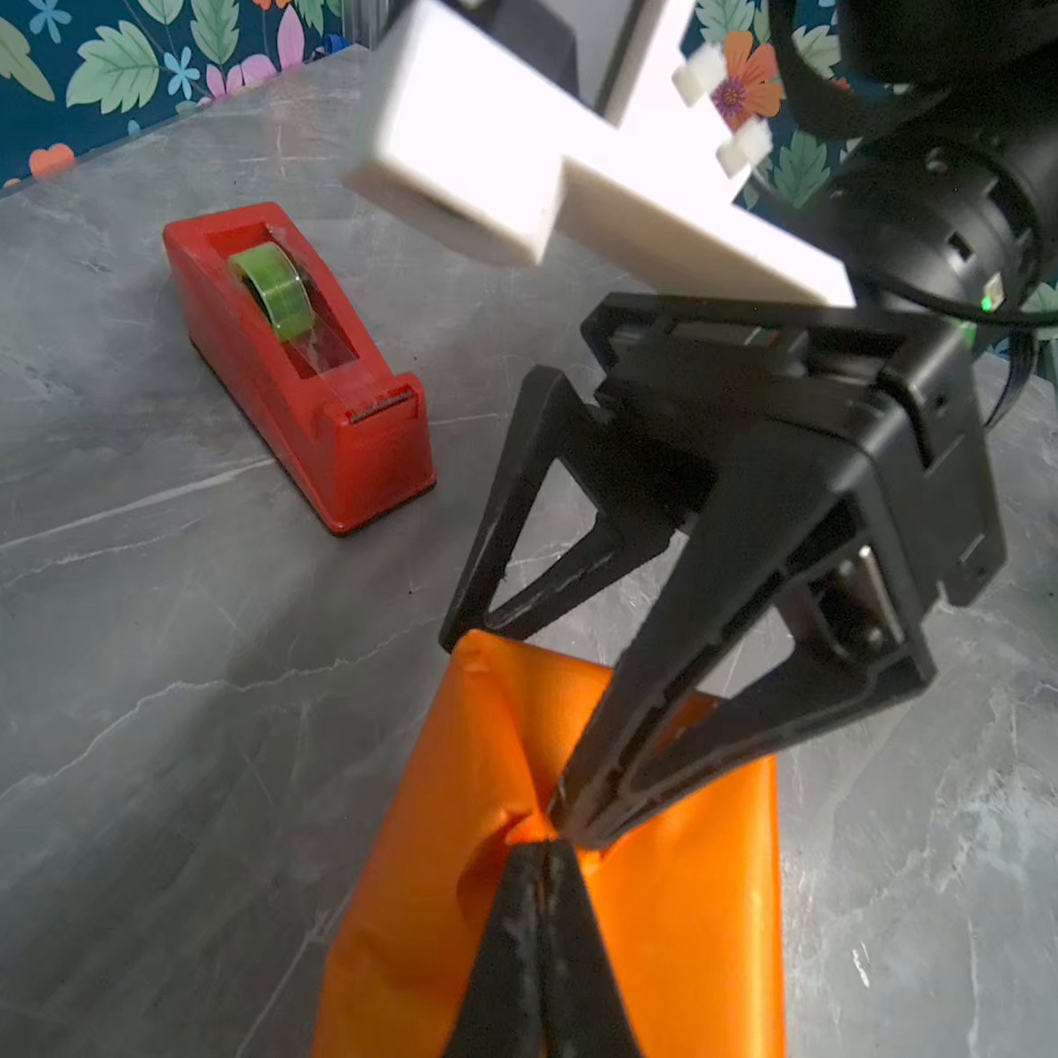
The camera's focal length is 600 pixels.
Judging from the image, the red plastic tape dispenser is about 162 millimeters long.
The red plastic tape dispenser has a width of 75 millimeters.
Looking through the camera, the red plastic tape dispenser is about 268 millimeters away.
